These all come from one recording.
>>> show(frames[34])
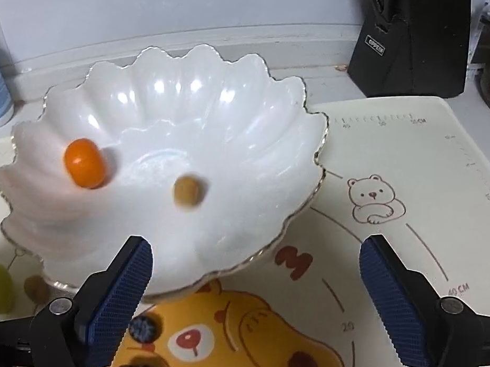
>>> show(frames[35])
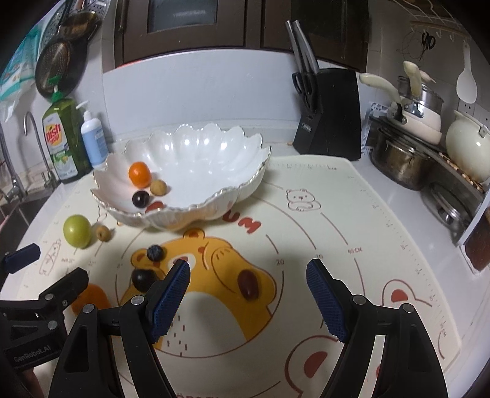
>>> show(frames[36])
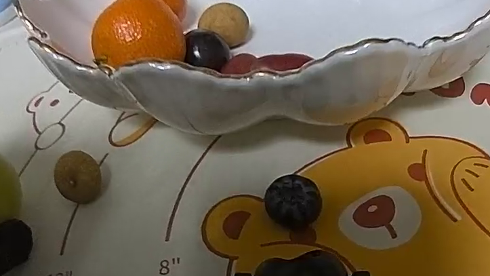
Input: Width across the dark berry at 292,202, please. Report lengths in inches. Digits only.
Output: 0.9
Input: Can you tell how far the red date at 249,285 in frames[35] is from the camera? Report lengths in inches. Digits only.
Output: 6.8
